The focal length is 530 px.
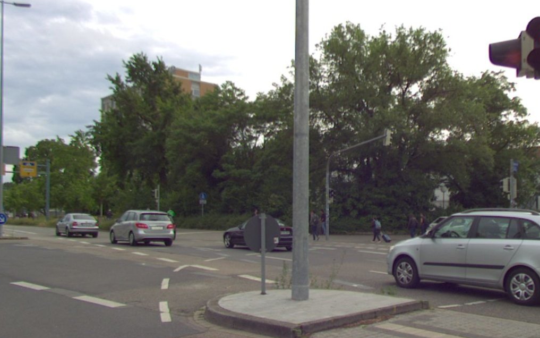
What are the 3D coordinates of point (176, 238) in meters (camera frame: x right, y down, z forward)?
(-3.94, 2.89, 23.08)

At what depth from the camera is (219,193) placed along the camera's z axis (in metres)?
50.7

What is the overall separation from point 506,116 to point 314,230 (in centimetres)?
2940

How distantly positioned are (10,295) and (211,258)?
8.66m

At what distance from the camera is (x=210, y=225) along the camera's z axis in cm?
4416

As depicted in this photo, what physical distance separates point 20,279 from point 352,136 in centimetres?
3061

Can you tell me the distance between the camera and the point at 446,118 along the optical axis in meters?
35.2

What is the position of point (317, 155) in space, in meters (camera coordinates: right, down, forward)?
(3.59, -0.95, 39.42)

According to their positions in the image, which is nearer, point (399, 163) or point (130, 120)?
point (399, 163)

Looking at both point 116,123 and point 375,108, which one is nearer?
point 375,108

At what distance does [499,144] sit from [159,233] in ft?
129

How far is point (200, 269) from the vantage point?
46.3ft

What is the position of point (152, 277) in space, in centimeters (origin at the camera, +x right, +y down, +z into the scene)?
(-266, 243, 1241)

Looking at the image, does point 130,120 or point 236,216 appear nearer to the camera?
point 236,216

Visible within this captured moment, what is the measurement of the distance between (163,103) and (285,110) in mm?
21602

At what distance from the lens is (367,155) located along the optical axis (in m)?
36.5

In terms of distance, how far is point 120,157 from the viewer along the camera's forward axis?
6574 centimetres

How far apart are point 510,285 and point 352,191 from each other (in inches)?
1200

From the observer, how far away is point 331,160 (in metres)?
39.9

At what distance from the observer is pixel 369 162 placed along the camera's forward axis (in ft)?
137

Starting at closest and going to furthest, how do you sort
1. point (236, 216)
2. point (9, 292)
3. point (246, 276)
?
point (9, 292), point (246, 276), point (236, 216)

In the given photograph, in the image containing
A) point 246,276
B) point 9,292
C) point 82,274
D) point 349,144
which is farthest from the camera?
point 349,144

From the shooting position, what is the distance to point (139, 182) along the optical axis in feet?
244
